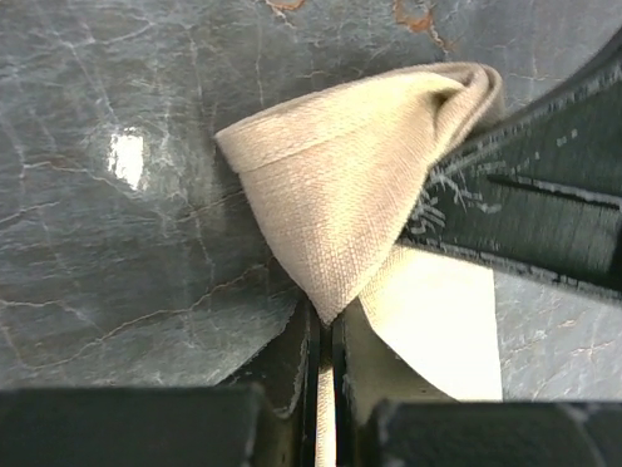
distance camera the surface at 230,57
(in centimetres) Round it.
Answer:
approximately 12 cm
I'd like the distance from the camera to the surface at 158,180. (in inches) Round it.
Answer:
approximately 5 in
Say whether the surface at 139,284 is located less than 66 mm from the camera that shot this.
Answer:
no
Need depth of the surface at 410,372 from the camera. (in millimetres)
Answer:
approximately 86 mm
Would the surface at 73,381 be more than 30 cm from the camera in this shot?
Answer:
no
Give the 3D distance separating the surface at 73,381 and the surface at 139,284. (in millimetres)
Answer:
approximately 27 mm
